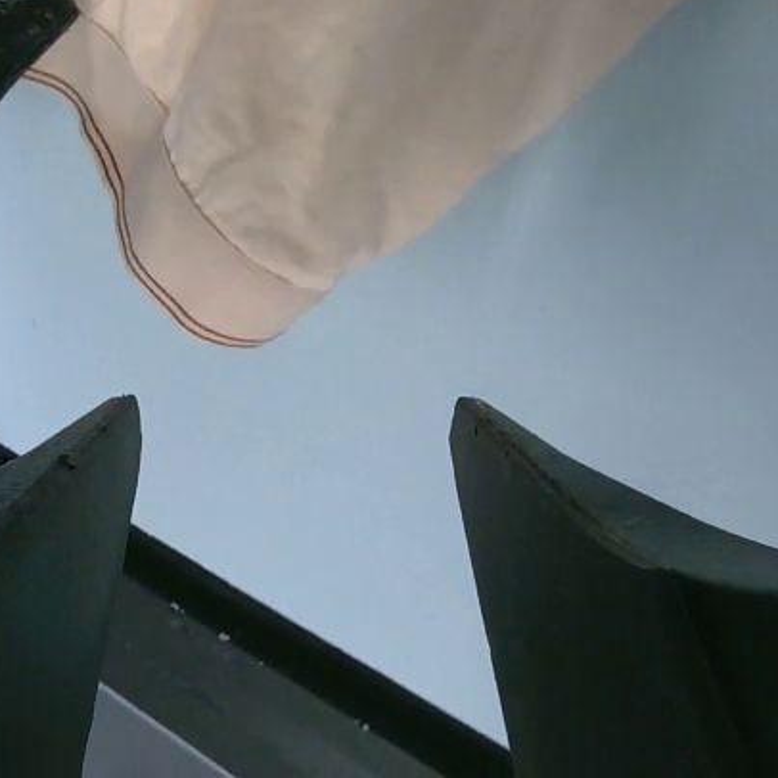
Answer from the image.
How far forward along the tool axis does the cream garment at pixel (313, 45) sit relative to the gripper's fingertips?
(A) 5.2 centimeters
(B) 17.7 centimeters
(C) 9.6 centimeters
C
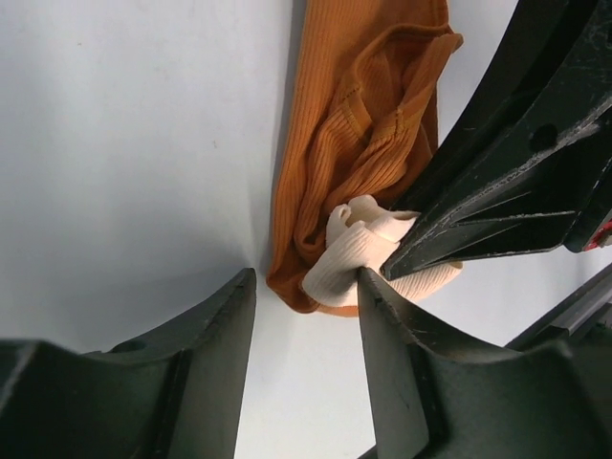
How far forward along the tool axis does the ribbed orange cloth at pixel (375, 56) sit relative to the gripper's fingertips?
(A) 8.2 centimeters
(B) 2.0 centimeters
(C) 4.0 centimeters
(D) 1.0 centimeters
A
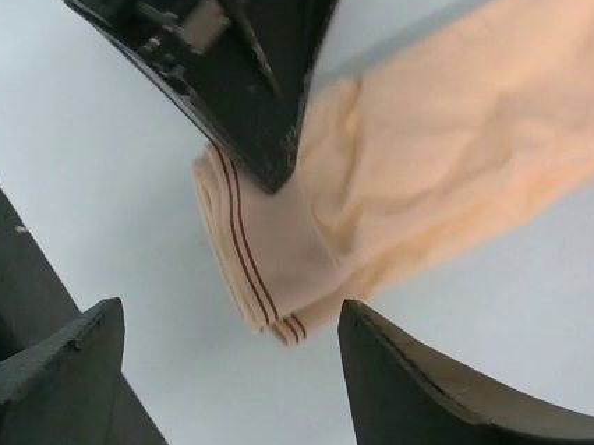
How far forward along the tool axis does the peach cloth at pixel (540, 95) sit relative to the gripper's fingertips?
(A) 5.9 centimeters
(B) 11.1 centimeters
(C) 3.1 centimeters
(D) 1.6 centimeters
B
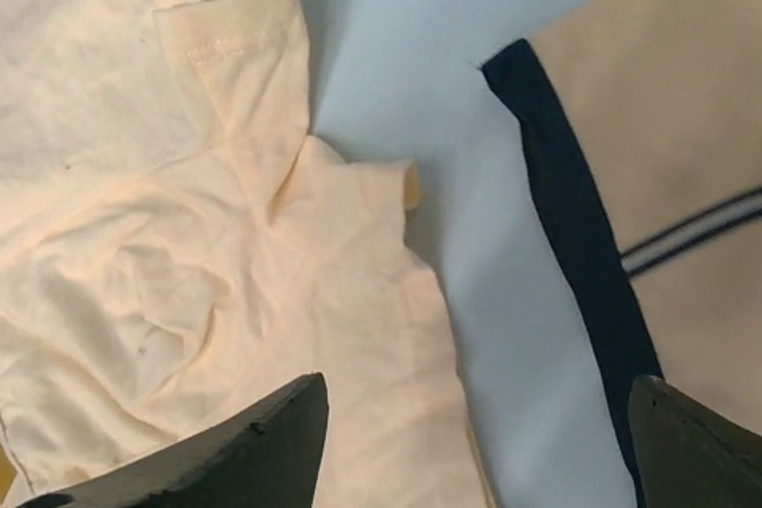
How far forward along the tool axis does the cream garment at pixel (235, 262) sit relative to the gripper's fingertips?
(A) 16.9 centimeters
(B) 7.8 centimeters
B
